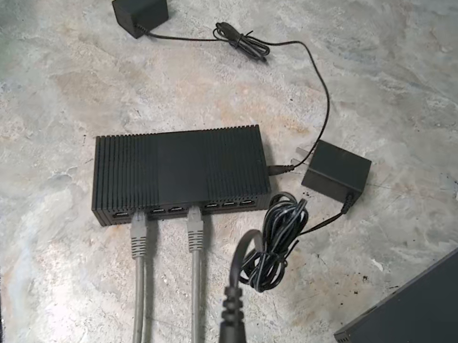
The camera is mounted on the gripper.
1. If depth is the z coordinate along the optical axis, pointing away from the lens, is the depth of the black moulded plug lower than that of the switch port?
yes
2. Cropping slivers off the image's upper edge, which object is lost sooner, the switch port or the black moulded plug?
the switch port
3. Suppose a cable pulls the switch port and the black moulded plug toward the lens at the same speed. Does the switch port arrive first?
no
